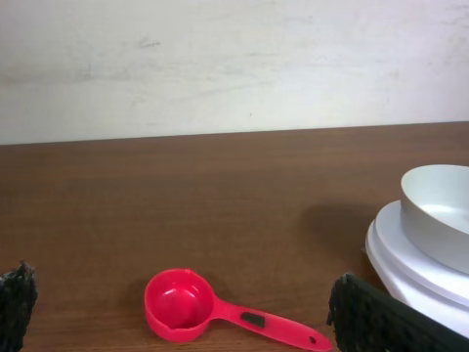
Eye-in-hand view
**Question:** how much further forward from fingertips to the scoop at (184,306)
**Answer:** 0.130 metres

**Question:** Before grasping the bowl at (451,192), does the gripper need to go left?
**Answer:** Nope

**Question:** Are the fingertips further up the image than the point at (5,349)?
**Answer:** Yep

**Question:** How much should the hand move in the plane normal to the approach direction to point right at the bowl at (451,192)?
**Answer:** Right by 0.265 metres and down by 0.080 metres

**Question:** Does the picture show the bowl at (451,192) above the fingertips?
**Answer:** Yep

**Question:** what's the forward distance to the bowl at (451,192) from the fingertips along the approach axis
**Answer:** 0.206 metres

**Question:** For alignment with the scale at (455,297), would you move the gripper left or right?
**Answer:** Right

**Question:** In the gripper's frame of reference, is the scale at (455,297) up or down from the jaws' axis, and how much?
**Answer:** Down by 0.121 metres

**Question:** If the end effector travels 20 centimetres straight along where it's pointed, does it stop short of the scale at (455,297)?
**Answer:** Nope

